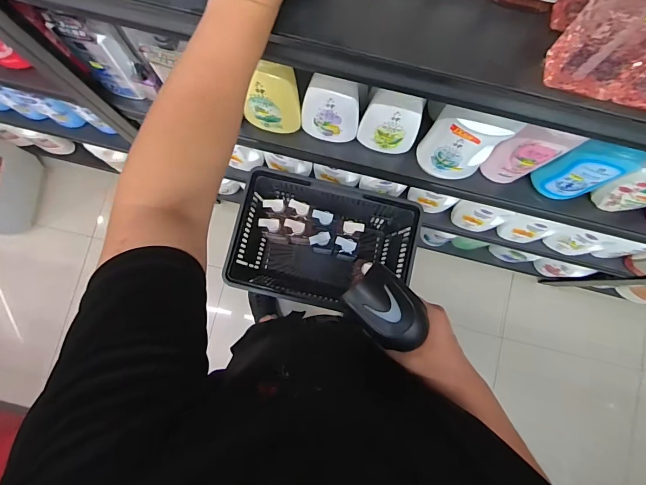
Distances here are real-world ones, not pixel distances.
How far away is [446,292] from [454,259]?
0.574ft

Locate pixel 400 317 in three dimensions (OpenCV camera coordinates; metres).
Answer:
(0.086, 0.083, 0.407)

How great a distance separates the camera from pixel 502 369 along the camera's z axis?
164.0cm

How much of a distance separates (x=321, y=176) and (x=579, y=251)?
29.57 inches

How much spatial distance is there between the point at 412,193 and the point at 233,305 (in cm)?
99.7

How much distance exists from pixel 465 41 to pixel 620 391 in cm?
173.7

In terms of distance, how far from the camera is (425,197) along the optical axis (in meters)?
1.005

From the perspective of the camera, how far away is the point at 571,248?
3.351 ft

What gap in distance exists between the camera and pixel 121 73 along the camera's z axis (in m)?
0.670

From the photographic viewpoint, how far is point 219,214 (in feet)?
5.580

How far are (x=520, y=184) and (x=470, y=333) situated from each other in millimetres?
1245

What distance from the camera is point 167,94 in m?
0.333

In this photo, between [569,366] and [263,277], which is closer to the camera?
[263,277]

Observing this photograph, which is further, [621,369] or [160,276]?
[621,369]

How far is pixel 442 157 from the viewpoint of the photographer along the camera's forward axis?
67.3 cm

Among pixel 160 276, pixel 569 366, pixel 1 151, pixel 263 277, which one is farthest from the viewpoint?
pixel 569 366

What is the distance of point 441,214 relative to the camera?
108.7 cm

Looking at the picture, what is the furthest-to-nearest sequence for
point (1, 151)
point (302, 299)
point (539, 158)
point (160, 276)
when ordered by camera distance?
1. point (1, 151)
2. point (302, 299)
3. point (539, 158)
4. point (160, 276)

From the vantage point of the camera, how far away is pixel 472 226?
104.2cm

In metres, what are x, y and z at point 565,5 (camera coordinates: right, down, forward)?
(0.267, -0.261, 0.403)

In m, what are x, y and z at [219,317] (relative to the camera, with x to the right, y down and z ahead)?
(-0.453, 0.329, 1.611)

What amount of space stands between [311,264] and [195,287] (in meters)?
0.883

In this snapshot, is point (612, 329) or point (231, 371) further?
point (612, 329)
